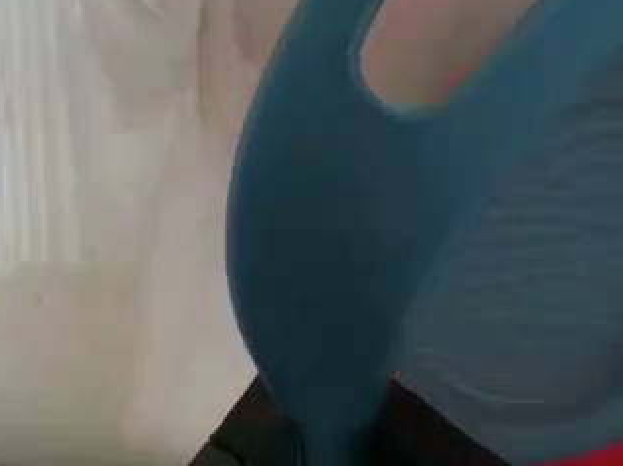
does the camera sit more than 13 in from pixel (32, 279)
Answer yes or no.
no
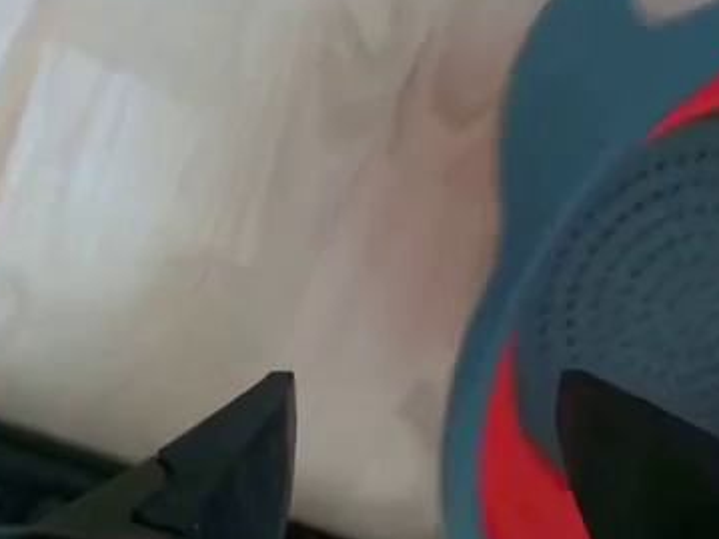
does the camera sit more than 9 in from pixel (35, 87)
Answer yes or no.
no
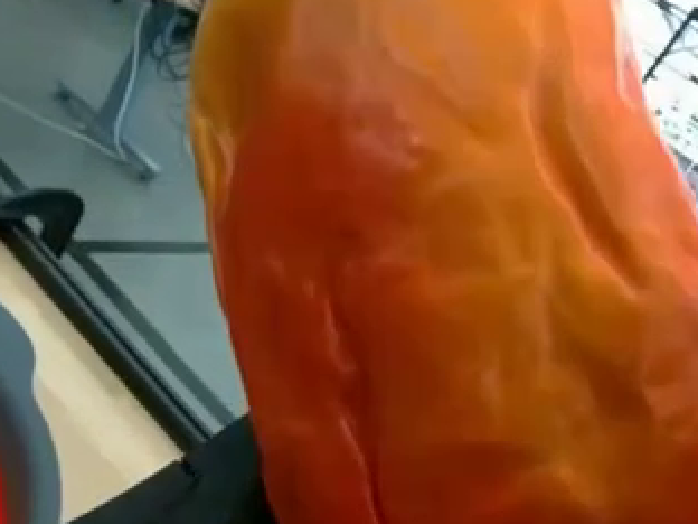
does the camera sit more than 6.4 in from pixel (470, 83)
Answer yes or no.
no
